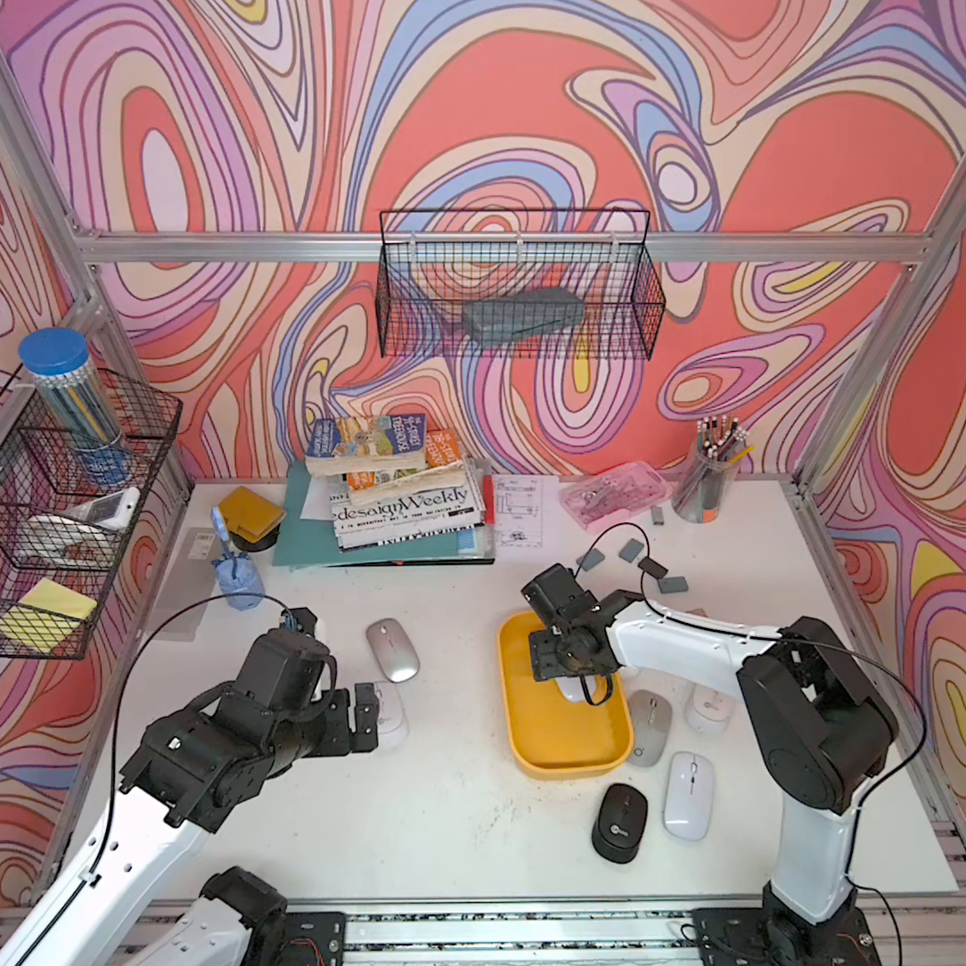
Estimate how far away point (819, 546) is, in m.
1.157
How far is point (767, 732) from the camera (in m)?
0.518
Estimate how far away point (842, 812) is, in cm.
52.1
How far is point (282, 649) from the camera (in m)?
0.534
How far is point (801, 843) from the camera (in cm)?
59.0
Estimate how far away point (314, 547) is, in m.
1.115
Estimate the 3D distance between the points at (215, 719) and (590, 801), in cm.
52.7
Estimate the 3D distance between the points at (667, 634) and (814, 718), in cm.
14.9
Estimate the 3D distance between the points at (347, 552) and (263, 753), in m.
0.585
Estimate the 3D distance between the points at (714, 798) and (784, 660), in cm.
38.2
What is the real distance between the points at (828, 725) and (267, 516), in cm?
88.2
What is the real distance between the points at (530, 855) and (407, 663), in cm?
31.8
